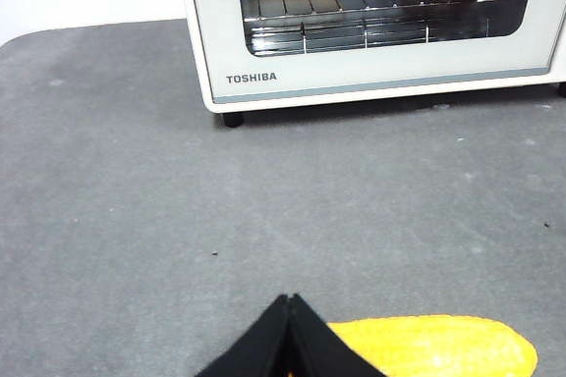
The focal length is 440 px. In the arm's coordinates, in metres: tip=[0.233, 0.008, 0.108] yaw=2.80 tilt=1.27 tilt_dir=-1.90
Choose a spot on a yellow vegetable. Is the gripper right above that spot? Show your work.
Yellow vegetable: pixel (430, 353)
Where the gripper would land: below the image
Offset right in the image ~ 0.051 m
Offset up in the image ~ 0.027 m
Image right, in the arm's axes = (cos(yaw), sin(yaw)) = (cos(2.80), sin(2.80)) = (-0.942, 0.335)
Image up, in the arm's axes = (-sin(yaw), cos(yaw)) = (-0.335, -0.942)
Move = offset right * image right + offset up * image up = 0.051 * (-0.942, 0.335) + 0.027 * (-0.335, -0.942) = (-0.057, -0.008) m
New position = tip + move = (0.233, 0.008) + (-0.057, -0.008) = (0.176, 0.000) m
Length of the move = sqrt((-0.057)**2 + (-0.008)**2) = 0.058 m
Lined up (within 0.02 m)? 0.058 >= 0.02, so no
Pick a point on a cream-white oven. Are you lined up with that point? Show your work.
Cream-white oven: pixel (275, 44)
Where the gripper would land: below the image
Offset right in the image ~ -0.012 m
Offset up in the image ~ 0.297 m
Image right, in the arm's axes = (cos(yaw), sin(yaw)) = (cos(2.80), sin(2.80)) = (-0.942, 0.335)
Image up, in the arm's axes = (-sin(yaw), cos(yaw)) = (-0.335, -0.942)
Move = offset right * image right + offset up * image up = -0.012 * (-0.942, 0.335) + 0.297 * (-0.335, -0.942) = (-0.088, -0.284) m
New position = tip + move = (0.233, 0.008) + (-0.088, -0.284) = (0.145, -0.276) m
Length of the move = sqrt((-0.088)**2 + (-0.284)**2) = 0.297 m
Lined up (within 0.02 m)? 0.297 >= 0.02, so no
